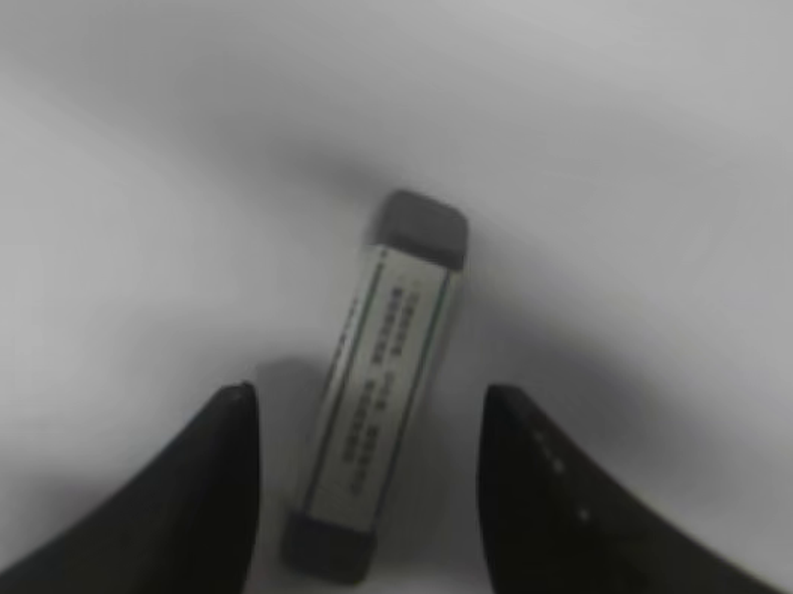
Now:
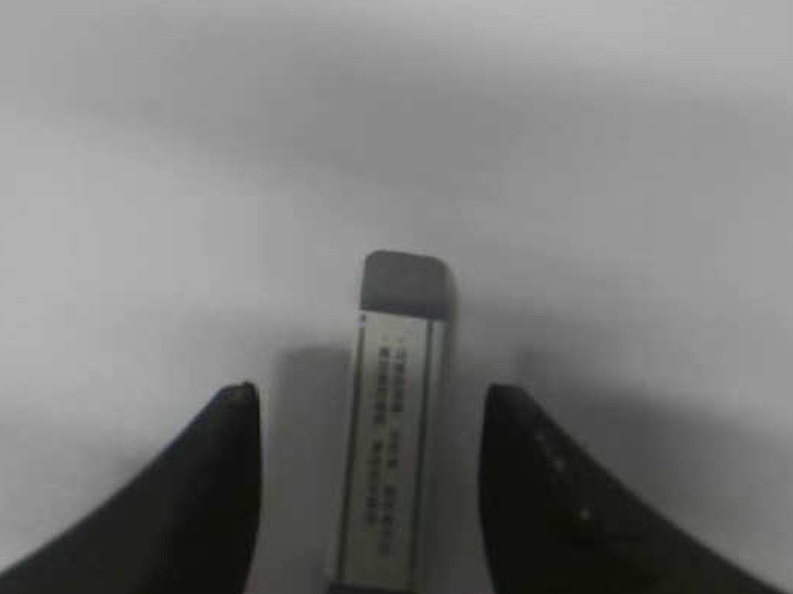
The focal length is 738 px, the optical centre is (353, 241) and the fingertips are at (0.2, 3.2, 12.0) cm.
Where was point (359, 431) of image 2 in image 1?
[354, 370]
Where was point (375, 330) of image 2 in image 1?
[392, 269]
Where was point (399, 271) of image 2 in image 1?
[423, 214]
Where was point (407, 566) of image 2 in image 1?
[374, 509]
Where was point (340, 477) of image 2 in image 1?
[325, 409]
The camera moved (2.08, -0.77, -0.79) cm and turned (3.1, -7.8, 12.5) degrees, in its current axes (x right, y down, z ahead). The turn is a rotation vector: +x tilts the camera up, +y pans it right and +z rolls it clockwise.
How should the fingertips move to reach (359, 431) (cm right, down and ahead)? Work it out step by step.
Match in image 1: (354, 370)
Lens distortion: small
With the camera's turn undone = (354, 370) rotated by (-3.1, 7.8, -12.5) degrees = (488, 399)
Shift in x = 488 - 359 = 129 px
Pixels from centre = 488 - 353 = 135 px
Depth = (focal length × move right - pixels from centre × move ahead) / shift = (738 × 2.08 - 135 × (-0.79)) / 129 = (1535.04 - (-106.65)) / 129 = 1641.69 / 129 = 12.7 cm
Right of the camera = (x - centre x) × depth / focal length = (359 - 353) × 12.7 / 738 = 0.1 cm
Down from the camera = (y - centre y) × depth / focal length = (431 - 241) × 12.7 / 738 = 3.3 cm
From the fingertips = (right, down, depth) - fingertips = (0.1, 3.3, 12.7) - (0.2, 3.2, 12.0) = (-0.1, 0.1, 0.7) cm
Would closing now pinch that exact spot? maybe
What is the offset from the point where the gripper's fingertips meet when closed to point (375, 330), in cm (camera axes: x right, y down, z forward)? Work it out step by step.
Match in image 1: (392, 269)
Lens distortion: small
With the camera's turn undone = (392, 269) rotated by (-3.1, 7.8, -12.5) degrees = (503, 289)
Shift in x = 503 - 375 = 128 px
Pixels from centre = 503 - 353 = 150 px
Depth = (focal length × move right - pixels from centre × move ahead) / shift = (738 × 2.08 - 150 × (-0.79)) / 128 = (1535.04 - (-118.5)) / 128 = 1653.54 / 128 = 12.9 cm
Right of the camera = (x - centre x) × depth / focal length = (375 - 353) × 12.9 / 738 = 0.4 cm
Down from the camera = (y - centre y) × depth / focal length = (330 - 241) × 12.9 / 738 = 1.6 cm
From the fingertips = (right, down, depth) - fingertips = (0.4, 1.6, 12.9) - (0.2, 3.2, 12.0) = (0.2, -1.6, 0.9) cm
Would closing now pinch that exact spot? maybe
